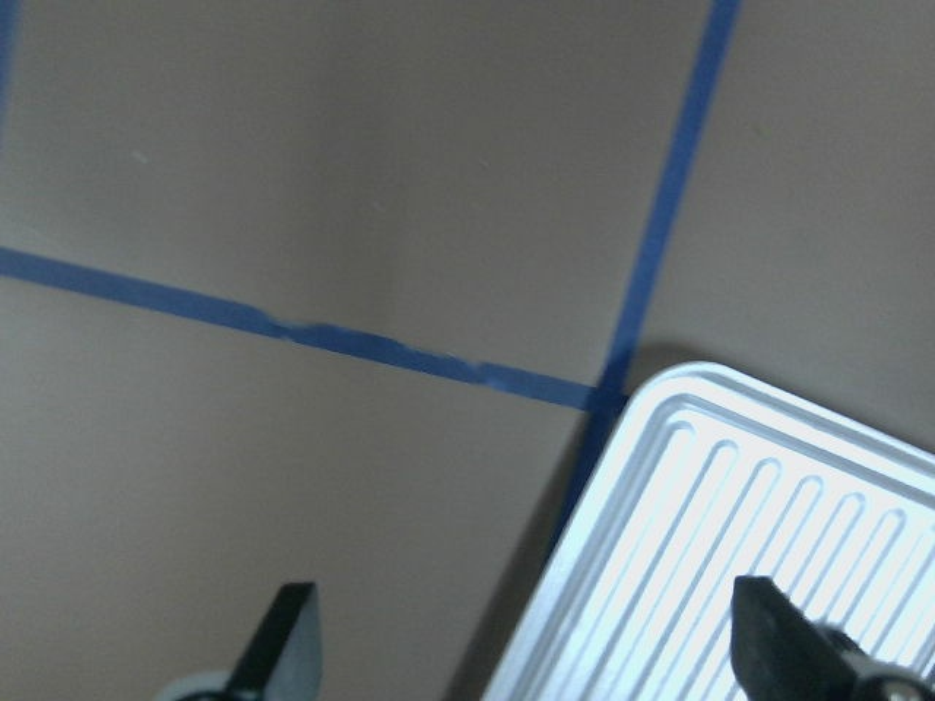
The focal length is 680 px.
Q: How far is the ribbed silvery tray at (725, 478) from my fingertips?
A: Approximately 142 mm.
